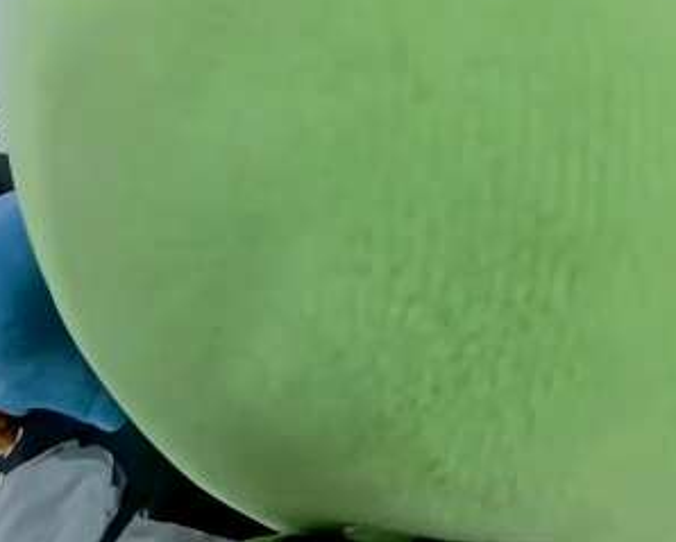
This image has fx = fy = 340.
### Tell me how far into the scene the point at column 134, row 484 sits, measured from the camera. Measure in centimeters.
20.3 cm.

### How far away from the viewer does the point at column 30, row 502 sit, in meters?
0.199 m.

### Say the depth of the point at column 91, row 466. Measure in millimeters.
221 mm.

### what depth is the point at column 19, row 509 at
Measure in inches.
7.6 in.

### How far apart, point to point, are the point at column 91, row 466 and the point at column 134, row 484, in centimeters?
6.0 cm.

